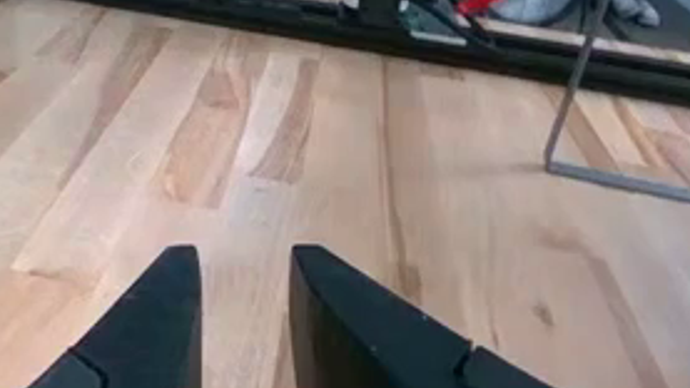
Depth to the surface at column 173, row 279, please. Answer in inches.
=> 3.6in.
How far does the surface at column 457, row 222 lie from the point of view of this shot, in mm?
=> 500mm.
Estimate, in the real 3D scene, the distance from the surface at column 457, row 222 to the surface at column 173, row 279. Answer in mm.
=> 417mm.
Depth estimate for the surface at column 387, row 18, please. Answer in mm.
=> 738mm.
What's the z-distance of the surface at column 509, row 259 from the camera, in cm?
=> 47.4cm.
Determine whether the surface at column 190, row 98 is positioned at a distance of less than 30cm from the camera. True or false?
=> False.
